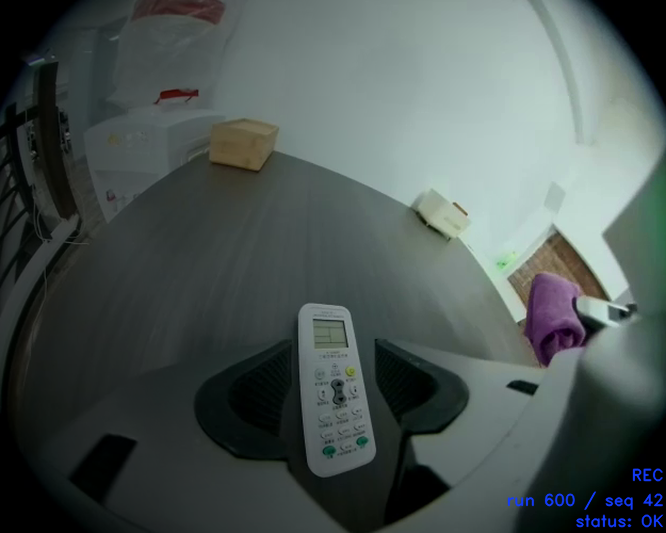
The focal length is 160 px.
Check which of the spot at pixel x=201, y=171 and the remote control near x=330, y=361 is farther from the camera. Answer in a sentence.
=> The spot at pixel x=201, y=171 lies farther out.
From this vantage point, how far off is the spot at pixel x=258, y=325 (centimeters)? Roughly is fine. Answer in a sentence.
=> It's roughly 12 centimetres from the lens.
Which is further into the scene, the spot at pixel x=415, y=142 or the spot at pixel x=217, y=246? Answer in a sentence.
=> It would be the spot at pixel x=415, y=142.
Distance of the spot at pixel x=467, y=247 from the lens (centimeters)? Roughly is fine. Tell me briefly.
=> Looks like 80 centimetres.
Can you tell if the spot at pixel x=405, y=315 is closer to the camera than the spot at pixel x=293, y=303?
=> No
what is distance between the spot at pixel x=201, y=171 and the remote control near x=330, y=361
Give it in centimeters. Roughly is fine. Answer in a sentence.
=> My estimate is 37 centimetres.
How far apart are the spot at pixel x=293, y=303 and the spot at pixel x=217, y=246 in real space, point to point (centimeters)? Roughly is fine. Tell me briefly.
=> Estimated: 11 centimetres.
